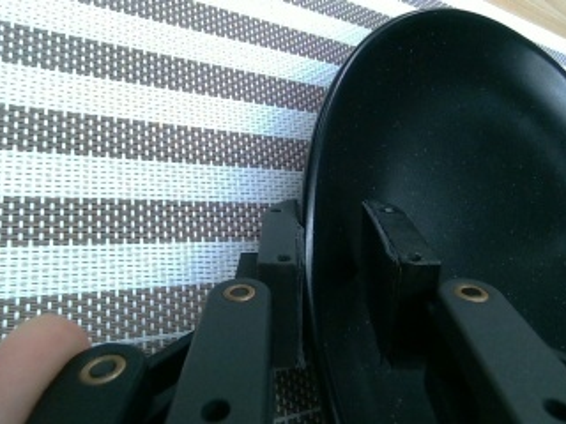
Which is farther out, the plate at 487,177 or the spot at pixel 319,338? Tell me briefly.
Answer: The plate at 487,177.
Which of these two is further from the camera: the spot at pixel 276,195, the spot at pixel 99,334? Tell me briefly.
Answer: I think the spot at pixel 276,195.
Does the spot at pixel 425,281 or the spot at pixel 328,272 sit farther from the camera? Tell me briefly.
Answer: The farther one is the spot at pixel 328,272.
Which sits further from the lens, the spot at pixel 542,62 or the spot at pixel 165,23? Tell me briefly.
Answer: The spot at pixel 542,62 lies farther out.
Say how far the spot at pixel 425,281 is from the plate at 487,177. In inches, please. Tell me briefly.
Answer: Around 4.6 inches.
